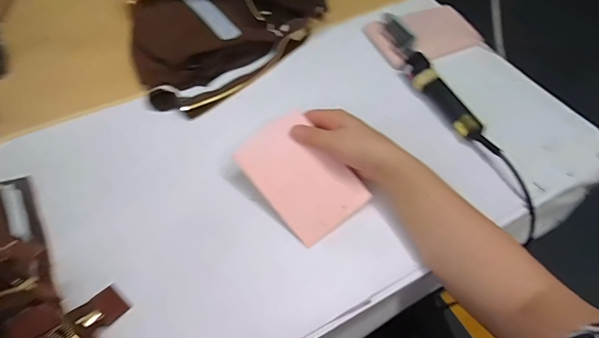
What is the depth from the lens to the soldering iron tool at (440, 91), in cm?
58.0
